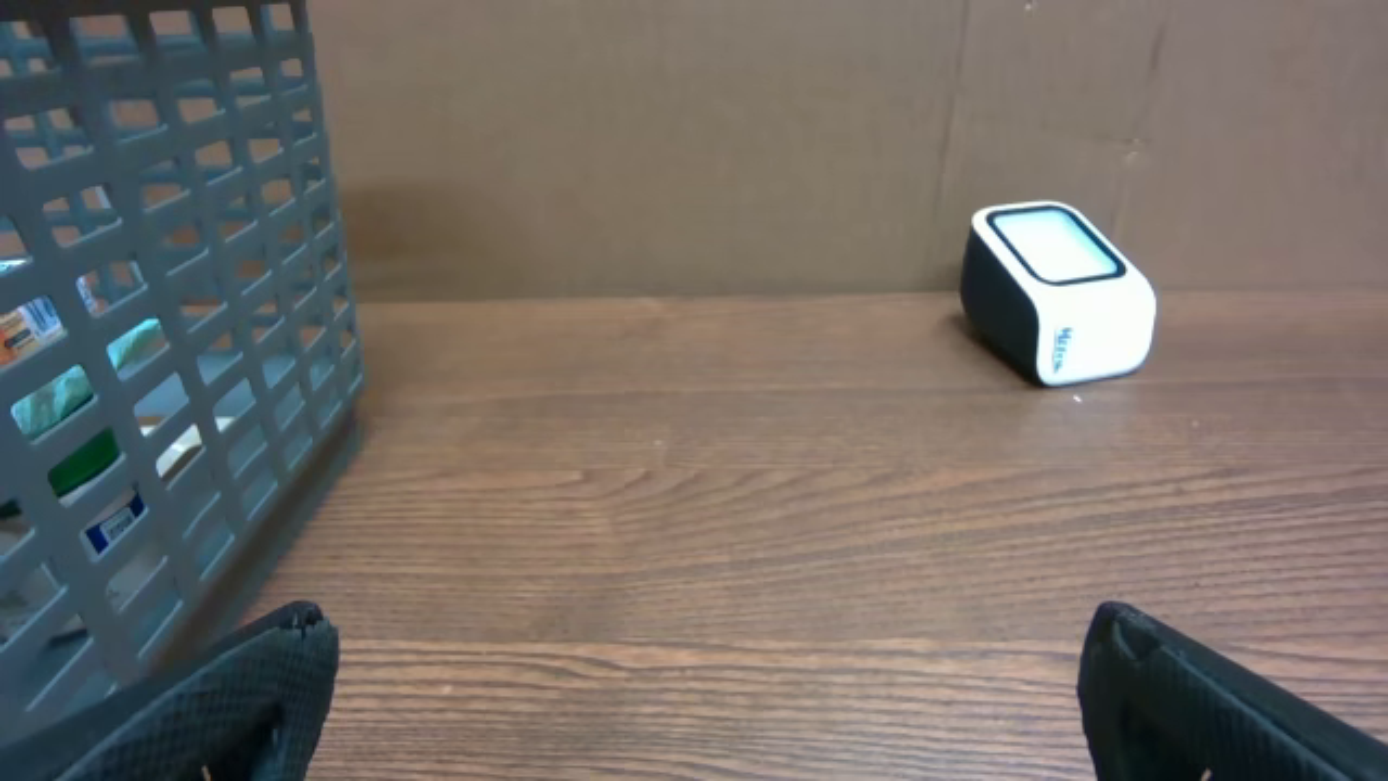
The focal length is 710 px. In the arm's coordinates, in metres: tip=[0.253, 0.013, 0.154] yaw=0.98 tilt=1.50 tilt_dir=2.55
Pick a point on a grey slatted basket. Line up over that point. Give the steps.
Grey slatted basket: at (118, 231)
Spot straight below the gripper: below the image
Error right in the image ~ -0.185 m
Error up in the image ~ 0.154 m
Image right, in the arm's axes = (cos(yaw), sin(yaw)) = (cos(0.98), sin(0.98)) = (0.557, 0.830)
Image up, in the arm's axes = (-sin(yaw), cos(yaw)) = (-0.830, 0.557)
Move = error right * image right + error up * image up = -0.185 * (0.557, 0.830) + 0.154 * (-0.830, 0.557) = (-0.231, -0.068) m
New position = tip + move = (0.253, 0.013) + (-0.231, -0.068) = (0.022, -0.055) m
Length of the move = sqrt((-0.231)**2 + (-0.068)**2) = 0.241 m
Lined up before the move (within 0.02 m)? 0.241 >= 0.02, so no
